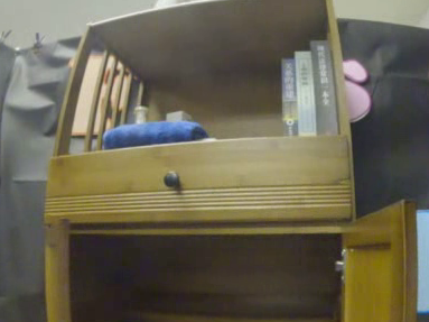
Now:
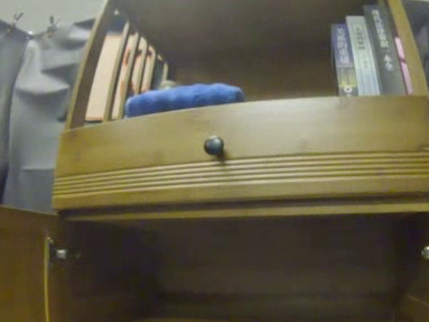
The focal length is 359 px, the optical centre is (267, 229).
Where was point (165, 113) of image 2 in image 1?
[135, 148]
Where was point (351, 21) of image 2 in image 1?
[298, 57]
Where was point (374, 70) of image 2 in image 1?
[313, 105]
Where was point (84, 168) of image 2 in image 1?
[70, 191]
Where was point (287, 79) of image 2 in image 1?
[248, 101]
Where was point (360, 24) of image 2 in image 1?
[306, 59]
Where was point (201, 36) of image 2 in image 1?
[170, 62]
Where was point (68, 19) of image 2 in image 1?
[53, 37]
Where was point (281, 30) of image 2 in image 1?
[243, 57]
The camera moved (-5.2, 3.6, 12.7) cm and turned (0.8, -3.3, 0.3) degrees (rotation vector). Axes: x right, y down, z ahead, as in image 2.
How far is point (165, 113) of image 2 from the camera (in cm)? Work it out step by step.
In image 1: (135, 148)
Lens distortion: too large to triangulate
Depth by eye ≈ 47.1 cm
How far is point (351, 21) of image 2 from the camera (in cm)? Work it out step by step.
In image 1: (298, 57)
Lens distortion: too large to triangulate
Depth by eye ≈ 57.2 cm
